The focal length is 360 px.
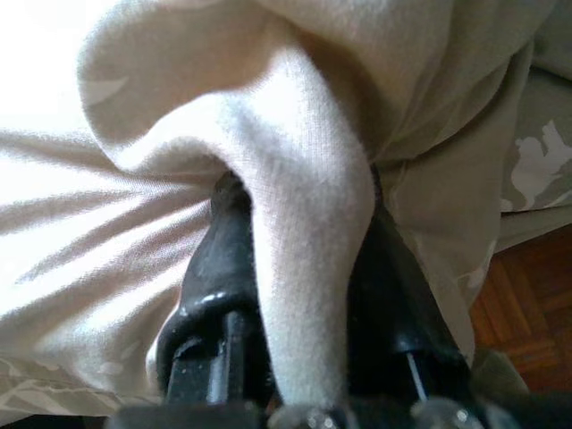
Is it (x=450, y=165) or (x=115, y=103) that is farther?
(x=450, y=165)

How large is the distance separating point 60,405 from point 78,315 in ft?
0.515

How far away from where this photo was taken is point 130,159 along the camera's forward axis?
6.8 centimetres

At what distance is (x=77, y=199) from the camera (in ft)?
0.299

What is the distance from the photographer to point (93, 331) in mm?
94

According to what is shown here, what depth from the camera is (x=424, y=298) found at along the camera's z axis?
0.206 feet

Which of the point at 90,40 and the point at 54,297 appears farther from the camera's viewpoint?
the point at 54,297

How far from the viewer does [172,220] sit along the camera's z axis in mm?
89

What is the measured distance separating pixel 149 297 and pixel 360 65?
0.071m

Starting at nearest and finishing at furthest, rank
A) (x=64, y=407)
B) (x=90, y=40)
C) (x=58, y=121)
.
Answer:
(x=90, y=40), (x=58, y=121), (x=64, y=407)

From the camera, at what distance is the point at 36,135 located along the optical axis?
89 mm

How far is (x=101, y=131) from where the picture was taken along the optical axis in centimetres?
6.6

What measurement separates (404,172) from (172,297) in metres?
0.072

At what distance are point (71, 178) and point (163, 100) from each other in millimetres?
45

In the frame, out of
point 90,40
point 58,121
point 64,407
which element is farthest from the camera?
point 64,407

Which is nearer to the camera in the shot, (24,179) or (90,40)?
(90,40)

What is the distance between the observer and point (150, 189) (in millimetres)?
88

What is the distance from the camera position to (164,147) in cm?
6.1

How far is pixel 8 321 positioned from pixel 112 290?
0.102 ft

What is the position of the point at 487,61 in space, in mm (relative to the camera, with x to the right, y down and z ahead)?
(41, -31, 73)

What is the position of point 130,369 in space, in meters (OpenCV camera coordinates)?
(-0.045, 0.045, 0.102)

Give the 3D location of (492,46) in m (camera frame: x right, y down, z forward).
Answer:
(0.041, -0.032, 0.069)

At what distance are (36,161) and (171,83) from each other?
57mm
